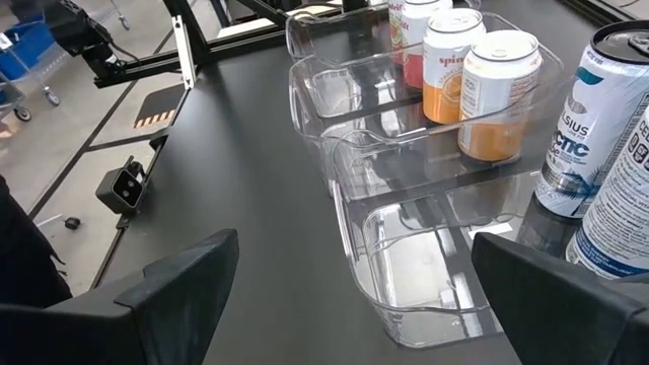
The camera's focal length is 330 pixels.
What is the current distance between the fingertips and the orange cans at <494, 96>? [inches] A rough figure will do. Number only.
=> 10
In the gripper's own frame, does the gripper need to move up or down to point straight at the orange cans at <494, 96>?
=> up
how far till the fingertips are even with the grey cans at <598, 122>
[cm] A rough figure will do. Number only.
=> 13
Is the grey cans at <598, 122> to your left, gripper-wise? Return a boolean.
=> false
